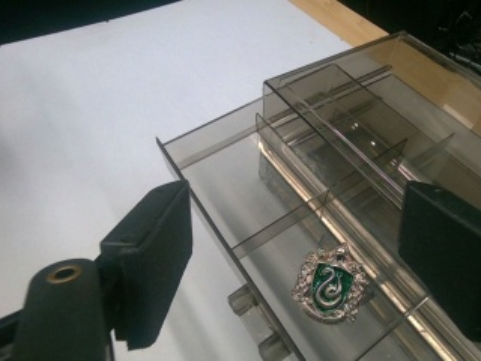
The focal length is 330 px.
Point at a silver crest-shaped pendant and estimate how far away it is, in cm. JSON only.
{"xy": [331, 285], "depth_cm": 16.0}
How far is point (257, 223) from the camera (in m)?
0.268
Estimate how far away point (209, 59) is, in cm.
39.9
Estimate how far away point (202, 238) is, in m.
0.258
